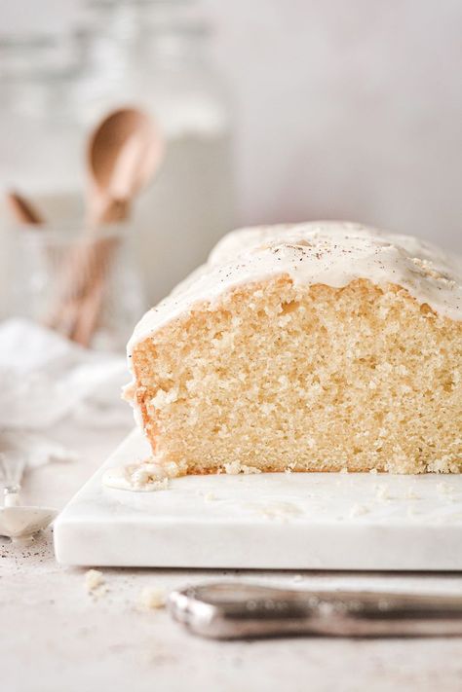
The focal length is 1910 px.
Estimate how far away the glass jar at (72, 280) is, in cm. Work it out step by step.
Endpoints: (23, 288), (142, 288)
Actual size ≈ 6.3 cm
Apparent size = 142 - 23 = 119 px
Distance from the camera = focal length * actual size / apparent size = 1910 * 6.3 / 119 = 101.1 cm
